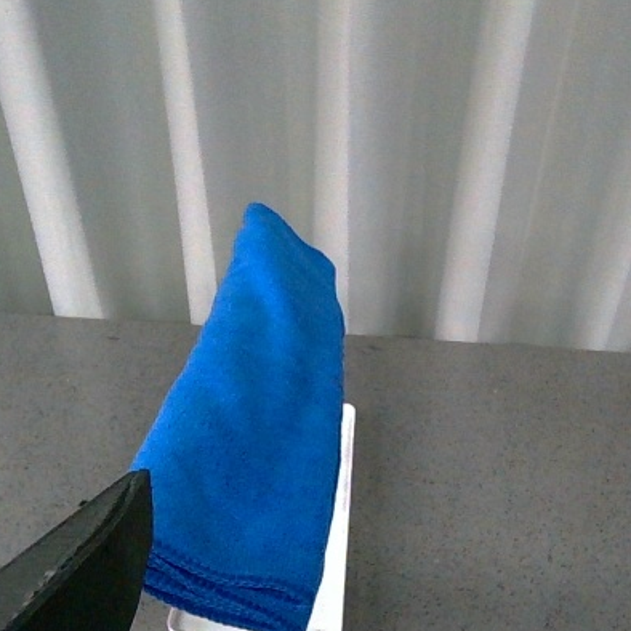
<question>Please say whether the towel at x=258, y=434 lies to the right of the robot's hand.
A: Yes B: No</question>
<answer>B</answer>
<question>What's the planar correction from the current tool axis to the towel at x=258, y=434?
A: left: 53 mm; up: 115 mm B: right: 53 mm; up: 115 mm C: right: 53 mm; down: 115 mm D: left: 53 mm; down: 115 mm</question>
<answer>D</answer>
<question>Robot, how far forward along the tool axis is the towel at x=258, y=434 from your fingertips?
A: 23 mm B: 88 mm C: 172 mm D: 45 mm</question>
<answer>C</answer>
